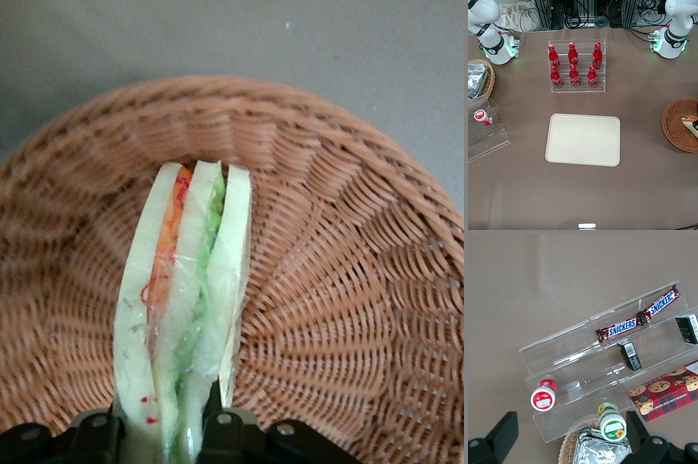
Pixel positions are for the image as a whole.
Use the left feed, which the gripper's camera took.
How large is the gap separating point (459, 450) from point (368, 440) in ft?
0.17

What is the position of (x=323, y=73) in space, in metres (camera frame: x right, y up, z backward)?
(0.052, 0.091, -0.222)

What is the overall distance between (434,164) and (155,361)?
0.19 m

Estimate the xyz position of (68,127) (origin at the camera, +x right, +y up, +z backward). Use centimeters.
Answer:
(-7.6, 4.8, -17.7)

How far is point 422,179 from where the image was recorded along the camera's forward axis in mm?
176

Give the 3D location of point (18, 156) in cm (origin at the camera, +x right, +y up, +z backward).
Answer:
(-10.3, 3.6, -18.1)

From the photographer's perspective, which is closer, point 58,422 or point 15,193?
point 15,193

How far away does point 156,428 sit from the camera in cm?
11.4

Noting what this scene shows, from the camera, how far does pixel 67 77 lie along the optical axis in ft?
0.76

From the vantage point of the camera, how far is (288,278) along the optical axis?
0.22m

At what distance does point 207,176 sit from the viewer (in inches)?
7.12

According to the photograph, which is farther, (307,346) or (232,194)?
(307,346)

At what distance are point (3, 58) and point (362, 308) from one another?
0.870 ft

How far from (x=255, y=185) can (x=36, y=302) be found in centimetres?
15.2

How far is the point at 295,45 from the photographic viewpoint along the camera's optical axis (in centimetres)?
22.1

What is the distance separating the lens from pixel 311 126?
6.81 inches

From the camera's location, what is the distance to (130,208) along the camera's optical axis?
220 mm

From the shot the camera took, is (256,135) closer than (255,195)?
Yes

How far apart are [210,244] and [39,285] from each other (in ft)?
0.44

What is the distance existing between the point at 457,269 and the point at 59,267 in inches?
8.45

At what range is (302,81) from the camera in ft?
0.73
